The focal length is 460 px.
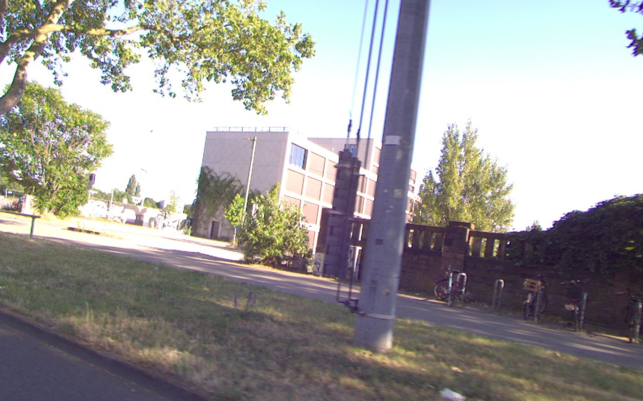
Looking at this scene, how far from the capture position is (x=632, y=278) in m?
12.0

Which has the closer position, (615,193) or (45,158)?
(615,193)

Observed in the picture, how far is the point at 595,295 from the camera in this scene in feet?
40.9

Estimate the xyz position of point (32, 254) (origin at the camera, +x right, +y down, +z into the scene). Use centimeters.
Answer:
(-671, 121, 1068)

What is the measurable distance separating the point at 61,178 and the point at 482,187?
3054cm

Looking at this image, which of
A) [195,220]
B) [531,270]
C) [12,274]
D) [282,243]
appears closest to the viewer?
[12,274]

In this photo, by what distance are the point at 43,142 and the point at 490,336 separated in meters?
40.2

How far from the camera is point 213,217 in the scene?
6330 centimetres

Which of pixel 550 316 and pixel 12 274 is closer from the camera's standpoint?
pixel 12 274

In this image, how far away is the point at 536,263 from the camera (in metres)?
13.3

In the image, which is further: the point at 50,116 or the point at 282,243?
the point at 50,116

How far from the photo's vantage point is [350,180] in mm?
6320

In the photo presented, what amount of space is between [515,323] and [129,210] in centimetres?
5304

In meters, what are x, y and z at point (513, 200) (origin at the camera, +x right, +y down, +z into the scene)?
(10.77, 0.00, 25.88)

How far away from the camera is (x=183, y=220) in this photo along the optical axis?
208ft

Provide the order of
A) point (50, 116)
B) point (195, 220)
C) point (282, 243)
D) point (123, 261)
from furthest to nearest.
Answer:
point (195, 220), point (50, 116), point (282, 243), point (123, 261)

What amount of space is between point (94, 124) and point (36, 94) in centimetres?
473

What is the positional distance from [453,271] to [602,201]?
4486 mm

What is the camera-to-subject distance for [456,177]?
25.7 m

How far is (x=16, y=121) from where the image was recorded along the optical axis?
32.6 m

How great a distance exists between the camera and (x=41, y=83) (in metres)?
33.4

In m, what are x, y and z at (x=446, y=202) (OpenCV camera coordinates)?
(7.09, 0.12, 26.10)

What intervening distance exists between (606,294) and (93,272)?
12.6 m
